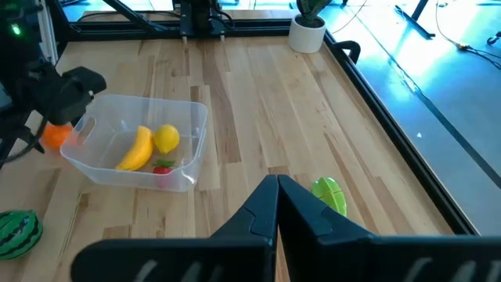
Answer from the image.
* **fingers to the yellow lemon at <166, 138> forward along the gripper's pointing direction (inches):** 12.6
* **the banana at <136, 157> L-R distance from jaws (inches; positive means right):** -8.1
* **left or right from the fingertips to the yellow lemon at <166, 138>:** left
* **axial distance tip to the banana at <136, 157> (inches):** 11.4
